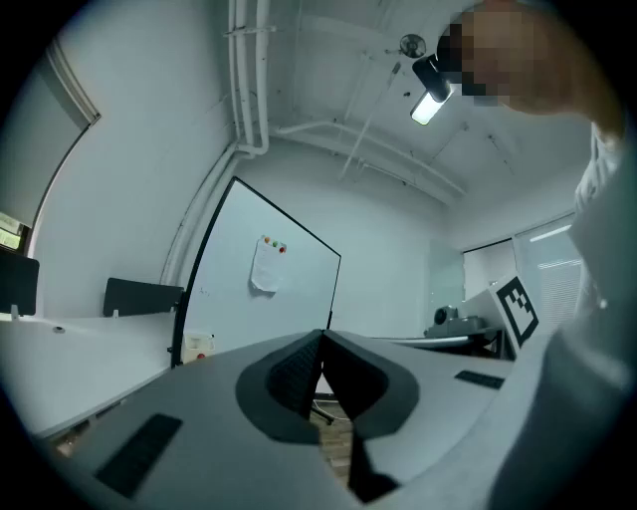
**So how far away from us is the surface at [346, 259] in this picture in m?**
1.86 metres

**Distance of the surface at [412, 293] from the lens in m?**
1.94 metres

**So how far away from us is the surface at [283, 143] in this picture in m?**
2.19 metres

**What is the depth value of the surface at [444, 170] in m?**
1.98 metres

